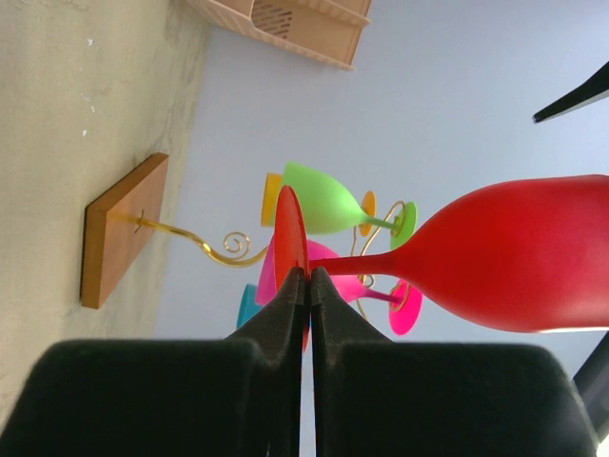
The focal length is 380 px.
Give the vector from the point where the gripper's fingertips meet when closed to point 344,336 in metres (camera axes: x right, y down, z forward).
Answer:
(0.009, 0.007, -0.068)

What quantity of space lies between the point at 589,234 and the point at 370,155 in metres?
0.698

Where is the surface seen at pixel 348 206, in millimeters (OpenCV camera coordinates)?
(45, -33, 446)

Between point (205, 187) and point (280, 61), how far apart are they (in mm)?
305

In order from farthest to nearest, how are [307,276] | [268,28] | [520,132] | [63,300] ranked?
[520,132] > [268,28] > [63,300] > [307,276]

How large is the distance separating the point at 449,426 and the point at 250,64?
797mm

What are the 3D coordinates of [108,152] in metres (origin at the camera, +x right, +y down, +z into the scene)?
(-0.203, -0.081, 0.373)

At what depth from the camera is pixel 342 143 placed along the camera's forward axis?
80.8cm

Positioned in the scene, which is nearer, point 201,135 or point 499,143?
point 201,135

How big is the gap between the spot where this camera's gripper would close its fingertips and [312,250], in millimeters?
239

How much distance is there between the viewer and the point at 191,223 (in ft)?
2.776

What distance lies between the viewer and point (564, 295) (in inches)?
5.82

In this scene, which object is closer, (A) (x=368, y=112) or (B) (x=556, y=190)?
(B) (x=556, y=190)

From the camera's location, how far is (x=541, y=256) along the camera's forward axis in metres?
0.149

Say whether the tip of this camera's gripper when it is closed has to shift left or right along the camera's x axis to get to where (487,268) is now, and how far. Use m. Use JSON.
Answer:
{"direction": "right", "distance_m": 0.075}

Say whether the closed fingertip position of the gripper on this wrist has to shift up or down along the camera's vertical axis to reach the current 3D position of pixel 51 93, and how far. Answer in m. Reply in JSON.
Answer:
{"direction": "up", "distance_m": 0.111}

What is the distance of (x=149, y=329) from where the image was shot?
0.878 meters

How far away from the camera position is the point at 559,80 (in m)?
0.794

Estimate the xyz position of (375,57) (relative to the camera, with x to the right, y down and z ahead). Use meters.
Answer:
(0.130, -0.355, 0.750)

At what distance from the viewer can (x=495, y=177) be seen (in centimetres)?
86.5

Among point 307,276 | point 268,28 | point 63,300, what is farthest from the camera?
point 268,28

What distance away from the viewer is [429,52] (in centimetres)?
75.4

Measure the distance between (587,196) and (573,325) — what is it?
55 millimetres

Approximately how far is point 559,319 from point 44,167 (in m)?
0.326

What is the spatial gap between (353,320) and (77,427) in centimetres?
6.7

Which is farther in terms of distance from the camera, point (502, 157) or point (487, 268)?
point (502, 157)

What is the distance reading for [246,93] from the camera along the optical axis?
75.4 cm
